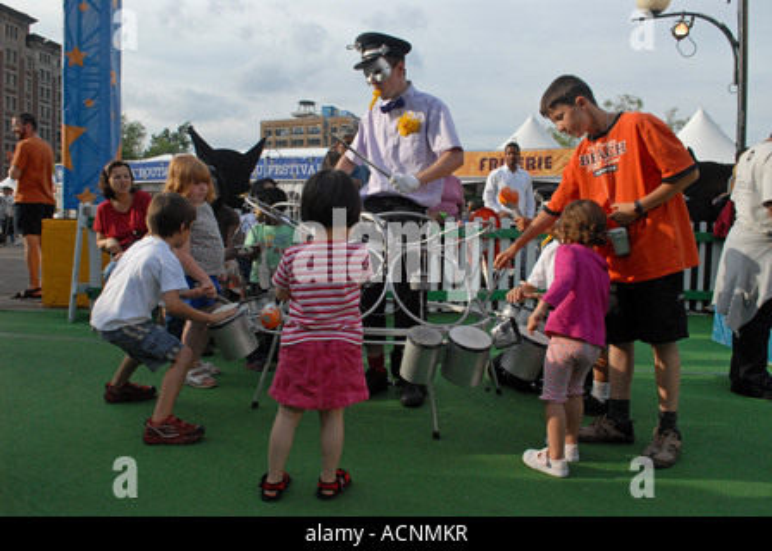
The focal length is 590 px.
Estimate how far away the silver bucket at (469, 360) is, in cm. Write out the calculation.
Edges: (472, 325), (459, 386)
Actual size ~ 29.9 cm
Size in the image = sqrt((472 - 459)**2 + (386 - 325)**2) = 62 px
Depth = focal length * actual size / size in the image = 590 * 29.9 / 62 = 284.5 cm
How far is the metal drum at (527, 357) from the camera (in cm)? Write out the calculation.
Edges: (538, 330), (522, 381)
Actual size ~ 26.9 cm
Size in the image = sqrt((538 - 522)**2 + (381 - 330)**2) = 53 px
Depth = focal length * actual size / size in the image = 590 * 26.9 / 53 = 299.5 cm
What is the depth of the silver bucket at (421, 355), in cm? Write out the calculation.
Edges: (429, 326), (411, 384)
Actual size ~ 29.6 cm
Size in the image = sqrt((429 - 411)**2 + (384 - 326)**2) = 61 px
Depth = focal length * actual size / size in the image = 590 * 29.6 / 61 = 286.3 cm
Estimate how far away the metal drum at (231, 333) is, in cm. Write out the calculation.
Edges: (228, 318), (247, 356)
Actual size ~ 22.4 cm
Size in the image = sqrt((247 - 228)**2 + (356 - 318)**2) = 42 px
Depth = focal length * actual size / size in the image = 590 * 22.4 / 42 = 314.7 cm
